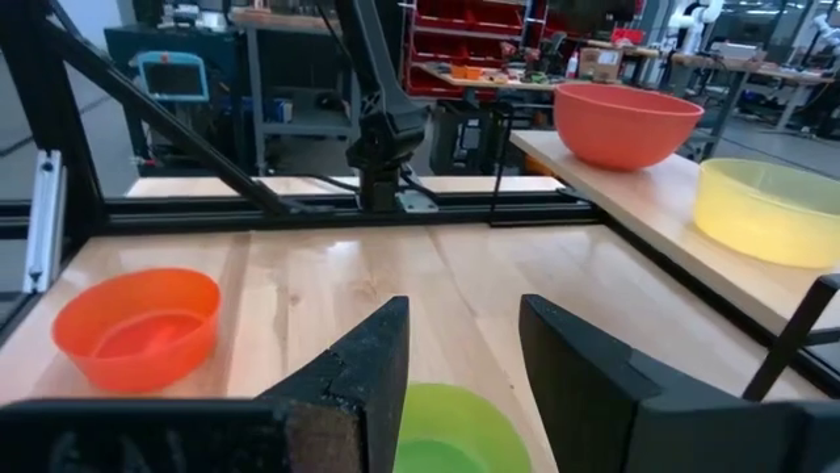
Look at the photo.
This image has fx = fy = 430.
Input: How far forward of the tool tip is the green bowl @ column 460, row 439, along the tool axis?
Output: 138 mm
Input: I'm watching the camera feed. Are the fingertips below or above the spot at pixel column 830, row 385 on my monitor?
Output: above
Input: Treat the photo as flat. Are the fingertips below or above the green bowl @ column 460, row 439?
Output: above
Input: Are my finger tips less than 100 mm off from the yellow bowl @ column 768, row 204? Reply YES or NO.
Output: NO
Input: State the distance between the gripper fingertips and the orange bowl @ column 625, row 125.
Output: 368 mm
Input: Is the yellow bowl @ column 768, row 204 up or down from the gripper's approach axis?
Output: down
